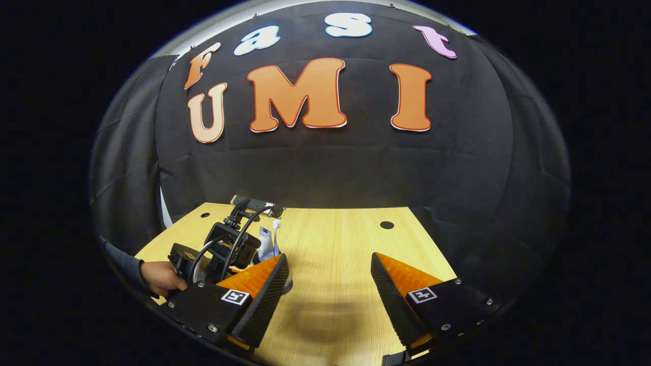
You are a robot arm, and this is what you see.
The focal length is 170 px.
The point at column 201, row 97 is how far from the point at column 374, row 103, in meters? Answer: About 0.720 meters apart.
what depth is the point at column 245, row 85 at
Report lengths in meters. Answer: About 0.434 meters from the camera.
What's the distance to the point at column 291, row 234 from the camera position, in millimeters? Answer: It's 582 millimeters away.
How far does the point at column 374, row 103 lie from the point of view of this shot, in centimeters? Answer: I'd estimate 45.2 centimeters.
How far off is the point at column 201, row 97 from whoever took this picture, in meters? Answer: The point at column 201, row 97 sits about 0.450 meters away.
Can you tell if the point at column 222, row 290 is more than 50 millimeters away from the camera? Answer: Yes.
